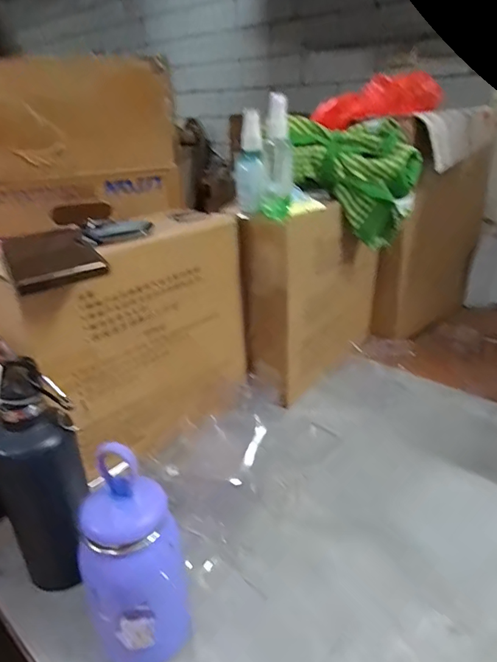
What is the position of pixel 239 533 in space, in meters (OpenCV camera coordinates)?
(-0.009, 0.208, 0.481)

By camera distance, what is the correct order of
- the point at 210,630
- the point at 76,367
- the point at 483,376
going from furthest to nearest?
the point at 483,376
the point at 76,367
the point at 210,630

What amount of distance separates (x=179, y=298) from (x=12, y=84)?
43.2cm

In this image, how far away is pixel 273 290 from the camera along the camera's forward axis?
622 millimetres

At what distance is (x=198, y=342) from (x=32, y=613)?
12.96 inches

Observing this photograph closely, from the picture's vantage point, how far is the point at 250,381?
695mm

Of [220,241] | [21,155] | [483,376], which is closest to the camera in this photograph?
[220,241]

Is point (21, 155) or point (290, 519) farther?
point (21, 155)

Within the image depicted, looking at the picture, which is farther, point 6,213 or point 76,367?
point 6,213

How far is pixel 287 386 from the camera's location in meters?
0.67

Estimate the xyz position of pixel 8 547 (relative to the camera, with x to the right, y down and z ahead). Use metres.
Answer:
(-0.245, 0.222, 0.480)

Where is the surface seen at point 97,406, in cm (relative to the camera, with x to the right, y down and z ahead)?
(-16.7, 8.4, 52.1)

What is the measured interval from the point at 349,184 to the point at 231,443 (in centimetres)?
39.1

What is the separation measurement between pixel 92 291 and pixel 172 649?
32.9cm

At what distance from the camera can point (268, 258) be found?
610 mm

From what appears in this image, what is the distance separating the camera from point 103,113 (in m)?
0.68

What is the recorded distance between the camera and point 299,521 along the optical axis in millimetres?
498

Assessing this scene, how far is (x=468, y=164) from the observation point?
0.85 meters

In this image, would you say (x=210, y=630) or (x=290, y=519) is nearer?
(x=210, y=630)

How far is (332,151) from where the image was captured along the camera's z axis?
654 millimetres

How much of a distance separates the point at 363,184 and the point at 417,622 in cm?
51.3

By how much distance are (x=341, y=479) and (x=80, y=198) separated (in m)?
0.55

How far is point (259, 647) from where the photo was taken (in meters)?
0.39
